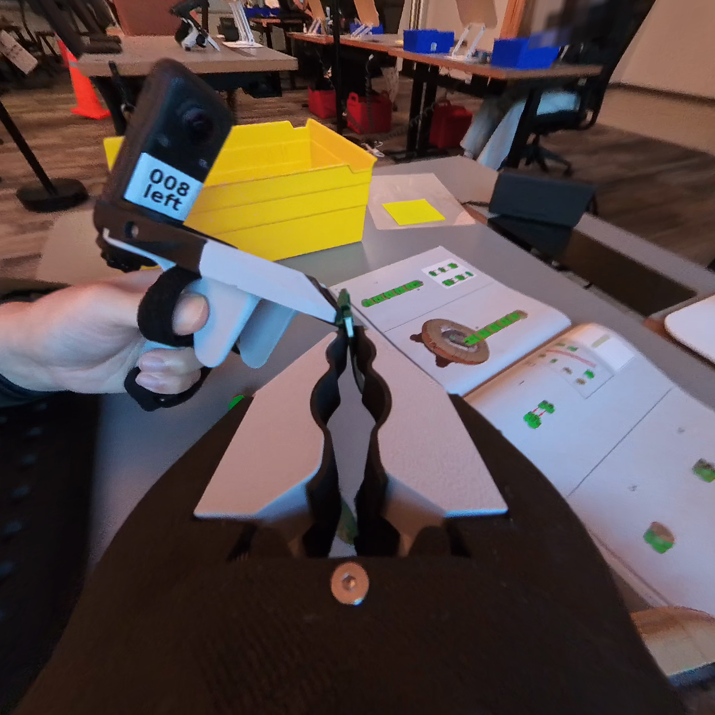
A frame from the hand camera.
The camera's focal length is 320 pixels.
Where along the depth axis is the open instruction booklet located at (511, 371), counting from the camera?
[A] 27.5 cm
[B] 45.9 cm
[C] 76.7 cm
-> A
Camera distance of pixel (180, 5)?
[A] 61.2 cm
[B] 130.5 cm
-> B
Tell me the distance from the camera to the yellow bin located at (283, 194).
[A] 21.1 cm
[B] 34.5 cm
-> B
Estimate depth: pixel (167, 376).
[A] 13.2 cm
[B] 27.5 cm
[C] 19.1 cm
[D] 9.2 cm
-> C
